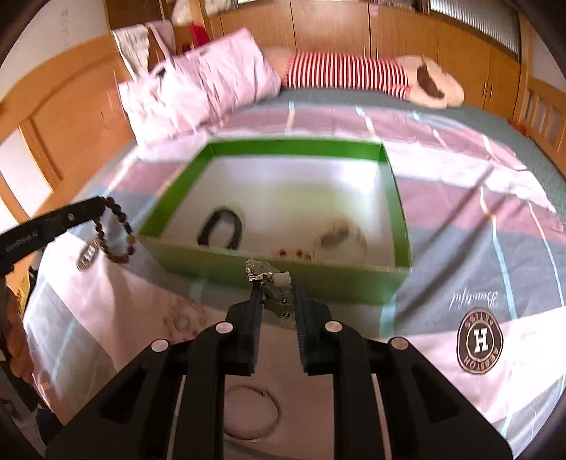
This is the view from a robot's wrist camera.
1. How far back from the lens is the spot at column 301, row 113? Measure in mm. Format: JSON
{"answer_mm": 550}
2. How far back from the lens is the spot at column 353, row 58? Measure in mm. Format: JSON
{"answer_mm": 679}
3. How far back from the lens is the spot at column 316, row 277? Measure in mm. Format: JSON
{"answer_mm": 177}
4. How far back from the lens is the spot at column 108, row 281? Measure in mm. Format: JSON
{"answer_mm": 245}
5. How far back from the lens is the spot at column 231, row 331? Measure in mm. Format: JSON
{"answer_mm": 73}
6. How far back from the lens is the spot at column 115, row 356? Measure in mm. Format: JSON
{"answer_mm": 179}
